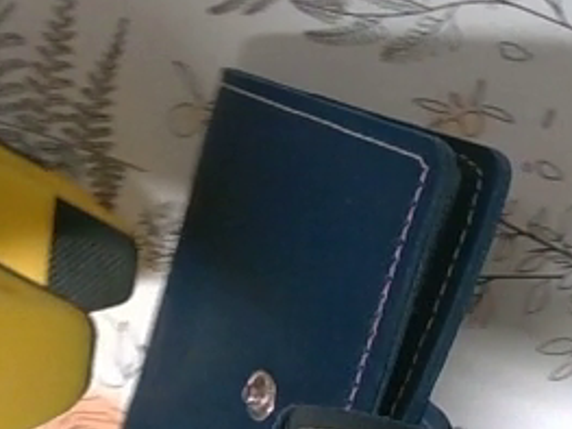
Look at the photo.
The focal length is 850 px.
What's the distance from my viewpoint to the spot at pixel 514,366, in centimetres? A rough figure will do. 16 centimetres
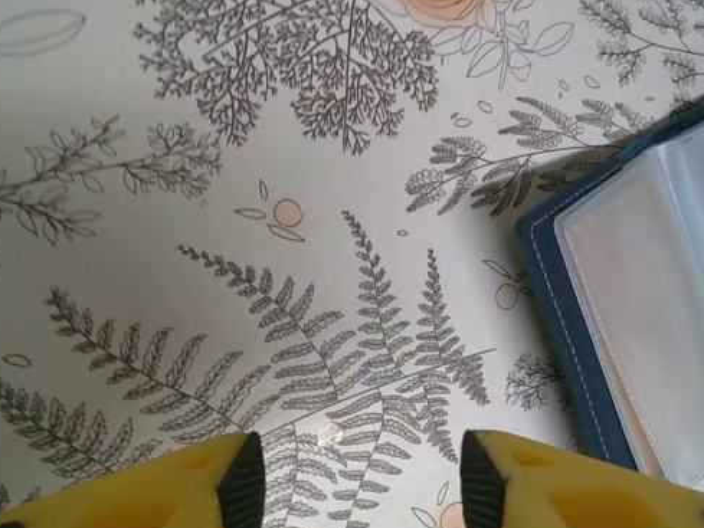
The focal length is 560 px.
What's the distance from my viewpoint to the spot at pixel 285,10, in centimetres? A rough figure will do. 14 centimetres
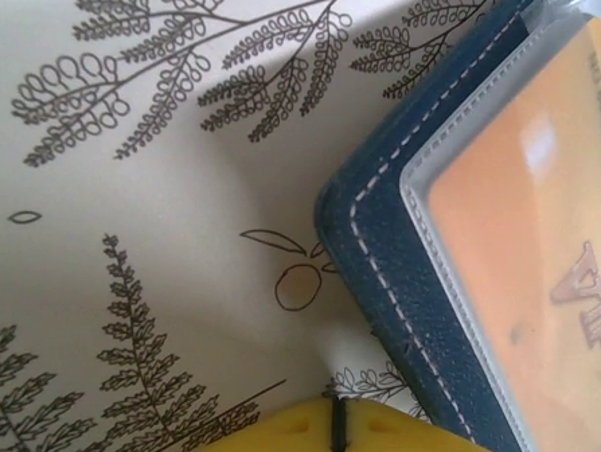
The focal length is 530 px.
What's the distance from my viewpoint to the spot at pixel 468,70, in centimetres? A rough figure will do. 8 centimetres
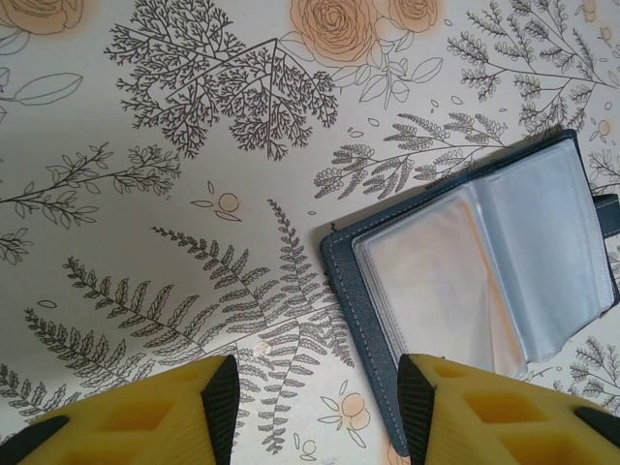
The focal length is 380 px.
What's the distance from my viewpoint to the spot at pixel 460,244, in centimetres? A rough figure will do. 17 centimetres
